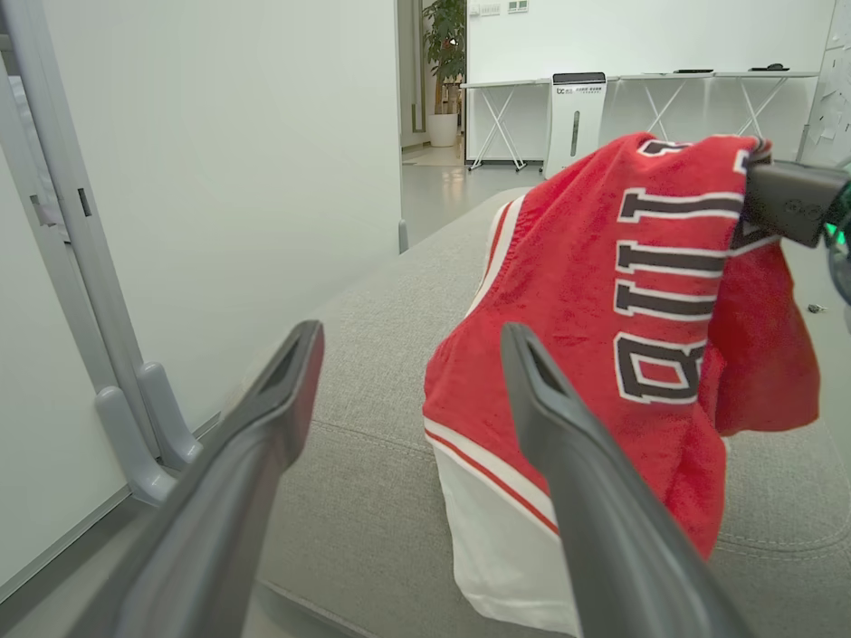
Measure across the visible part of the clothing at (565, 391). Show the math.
True size ~ 17.2 cm
Opposite edges: (426, 423), (808, 338)
Size in the image = sqrt((808 - 426)**2 + (423 - 338)**2) = 391 px
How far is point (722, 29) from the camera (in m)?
2.639
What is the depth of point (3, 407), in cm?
48.5
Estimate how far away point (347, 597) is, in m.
0.393
